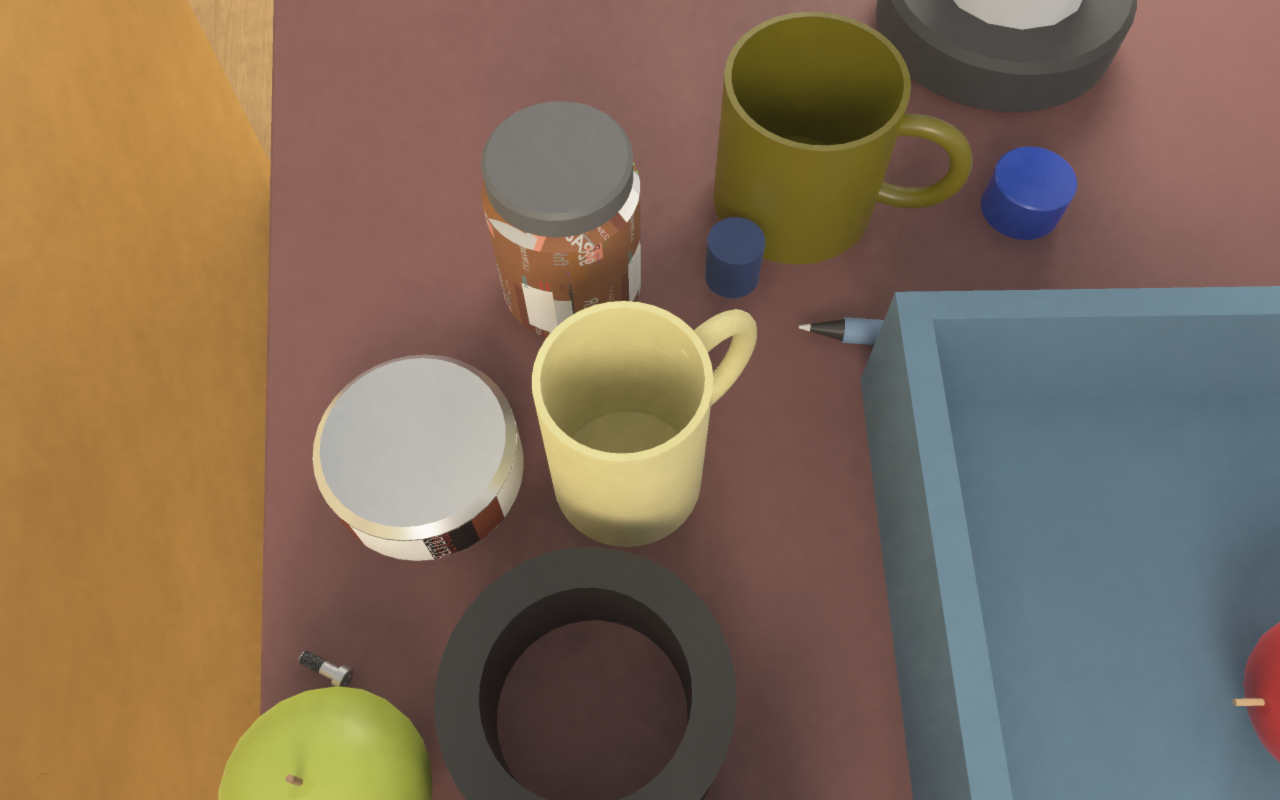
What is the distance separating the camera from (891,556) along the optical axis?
1.364ft

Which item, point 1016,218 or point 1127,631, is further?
point 1016,218

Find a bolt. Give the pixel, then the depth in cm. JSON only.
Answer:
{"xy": [327, 669], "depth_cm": 40.4}

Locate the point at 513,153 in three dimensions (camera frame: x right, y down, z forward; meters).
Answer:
(-0.051, -0.100, 0.408)

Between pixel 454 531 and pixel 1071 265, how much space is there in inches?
12.74

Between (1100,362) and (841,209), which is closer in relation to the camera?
(1100,362)

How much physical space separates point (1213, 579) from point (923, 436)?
0.512ft

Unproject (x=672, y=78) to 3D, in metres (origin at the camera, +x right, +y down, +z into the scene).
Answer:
(0.018, -0.176, 0.555)

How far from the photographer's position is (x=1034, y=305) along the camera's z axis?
400 millimetres

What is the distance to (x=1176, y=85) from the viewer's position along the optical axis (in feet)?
1.805

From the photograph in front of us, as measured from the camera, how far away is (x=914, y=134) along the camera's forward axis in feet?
1.469

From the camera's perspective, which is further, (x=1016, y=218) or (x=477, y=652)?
(x=1016, y=218)

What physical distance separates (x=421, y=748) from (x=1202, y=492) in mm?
343

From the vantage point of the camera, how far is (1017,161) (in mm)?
495

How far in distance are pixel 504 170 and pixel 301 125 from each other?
0.640 feet

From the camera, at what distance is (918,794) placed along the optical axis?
380 mm

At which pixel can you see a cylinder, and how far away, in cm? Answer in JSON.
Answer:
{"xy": [1028, 193], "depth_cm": 48.6}

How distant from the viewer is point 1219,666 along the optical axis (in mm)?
407

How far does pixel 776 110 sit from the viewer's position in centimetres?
51.2
